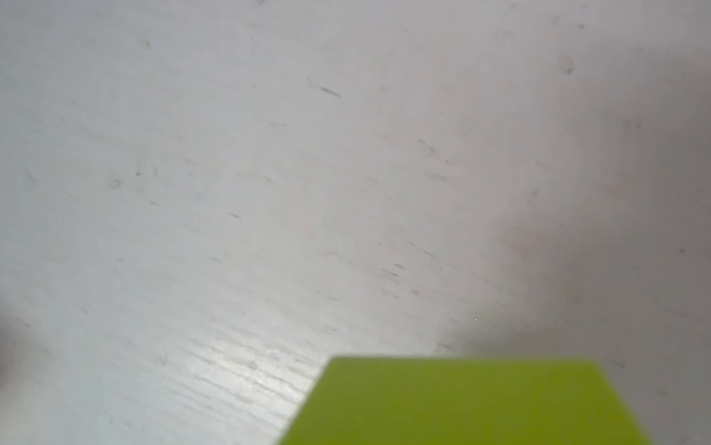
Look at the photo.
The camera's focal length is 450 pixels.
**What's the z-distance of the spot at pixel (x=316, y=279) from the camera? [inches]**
4.8

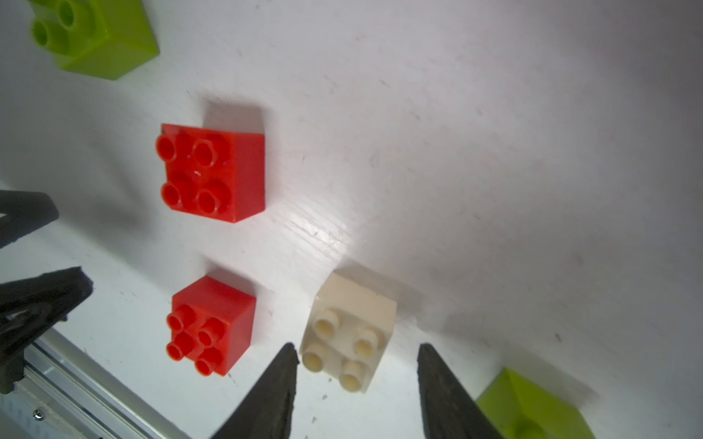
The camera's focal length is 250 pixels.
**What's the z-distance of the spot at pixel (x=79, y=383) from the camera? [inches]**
7.4

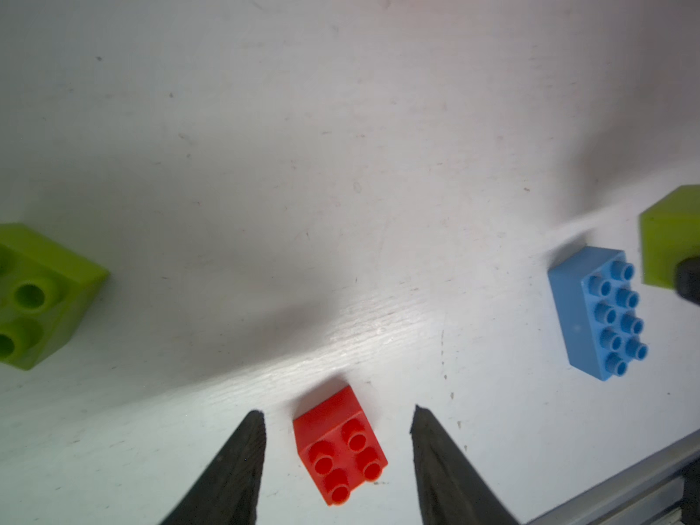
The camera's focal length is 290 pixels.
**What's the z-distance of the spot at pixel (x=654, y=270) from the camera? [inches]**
5.3

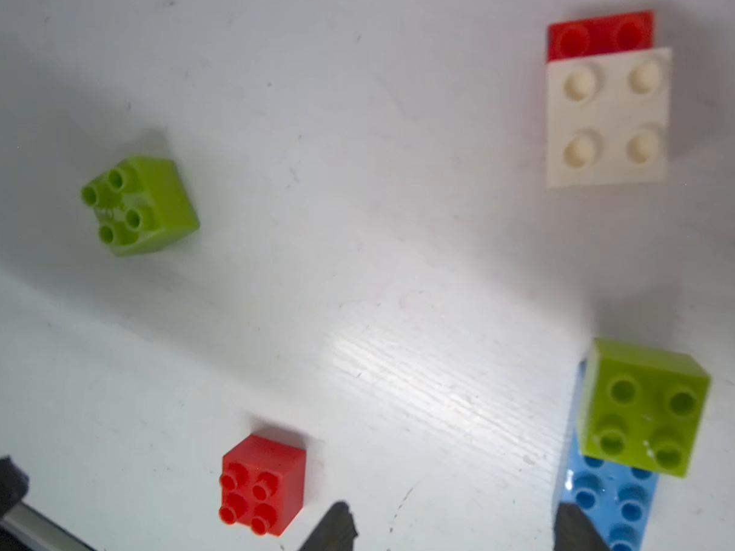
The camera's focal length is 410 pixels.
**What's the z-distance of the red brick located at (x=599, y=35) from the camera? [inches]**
4.5

